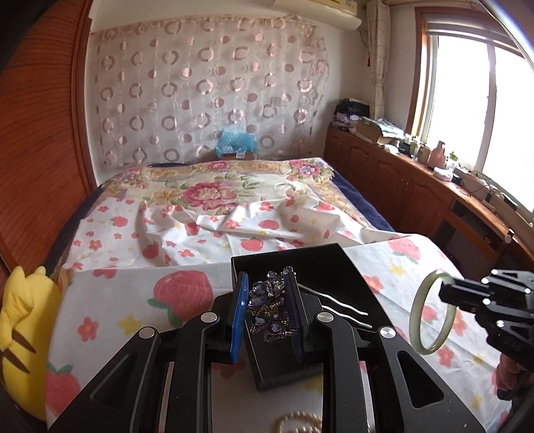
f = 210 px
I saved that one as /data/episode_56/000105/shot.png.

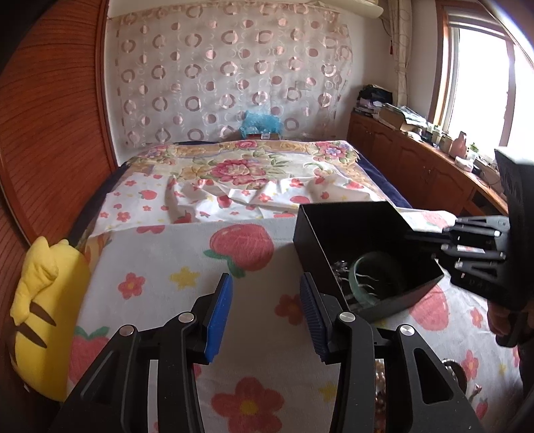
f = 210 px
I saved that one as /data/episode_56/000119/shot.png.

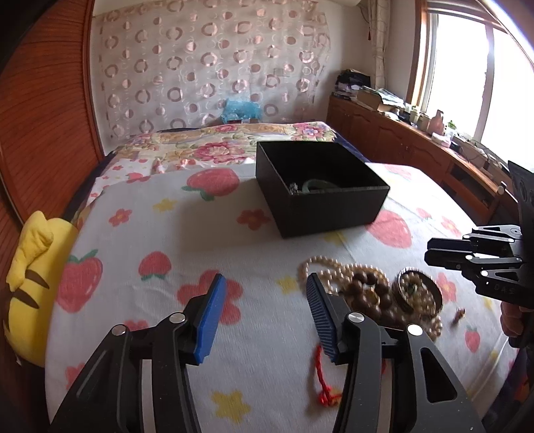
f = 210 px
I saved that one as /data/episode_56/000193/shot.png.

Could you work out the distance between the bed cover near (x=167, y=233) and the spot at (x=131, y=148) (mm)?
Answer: 1082 mm.
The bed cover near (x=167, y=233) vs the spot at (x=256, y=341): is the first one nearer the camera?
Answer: Nope.
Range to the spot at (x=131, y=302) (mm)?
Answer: 141 mm.
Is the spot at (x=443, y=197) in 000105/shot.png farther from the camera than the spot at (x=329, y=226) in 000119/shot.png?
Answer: Yep.
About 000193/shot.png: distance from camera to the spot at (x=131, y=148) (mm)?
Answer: 948 mm.
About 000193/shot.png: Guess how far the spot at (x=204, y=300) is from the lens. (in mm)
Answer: 88 mm.
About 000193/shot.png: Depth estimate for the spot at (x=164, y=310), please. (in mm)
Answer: 141 mm.
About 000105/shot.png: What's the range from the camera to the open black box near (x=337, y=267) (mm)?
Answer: 226 mm.
